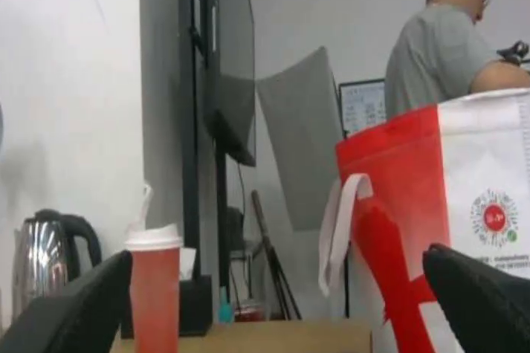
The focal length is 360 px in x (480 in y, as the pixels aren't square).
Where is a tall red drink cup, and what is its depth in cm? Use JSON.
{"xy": [154, 310], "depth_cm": 52.1}
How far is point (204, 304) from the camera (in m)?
0.846
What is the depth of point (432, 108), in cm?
39.1
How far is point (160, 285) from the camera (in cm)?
52.0
